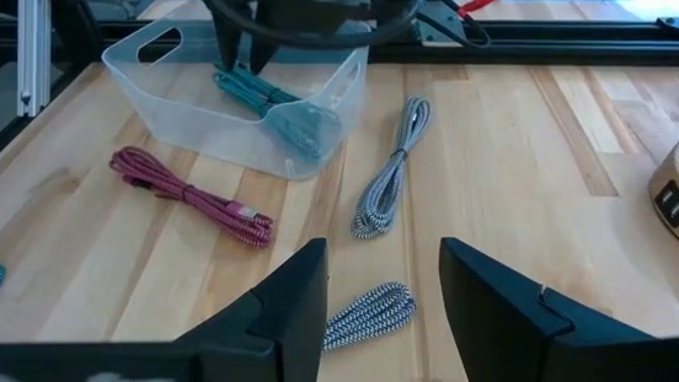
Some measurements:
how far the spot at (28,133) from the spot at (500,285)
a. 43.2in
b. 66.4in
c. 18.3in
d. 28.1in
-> c
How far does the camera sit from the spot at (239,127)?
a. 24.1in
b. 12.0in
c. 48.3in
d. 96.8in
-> b
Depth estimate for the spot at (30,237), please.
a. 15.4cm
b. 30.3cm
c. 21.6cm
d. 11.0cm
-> b
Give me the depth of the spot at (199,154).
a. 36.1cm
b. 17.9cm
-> a
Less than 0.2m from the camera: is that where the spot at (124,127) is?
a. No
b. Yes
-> a
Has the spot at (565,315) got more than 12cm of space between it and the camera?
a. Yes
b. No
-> b
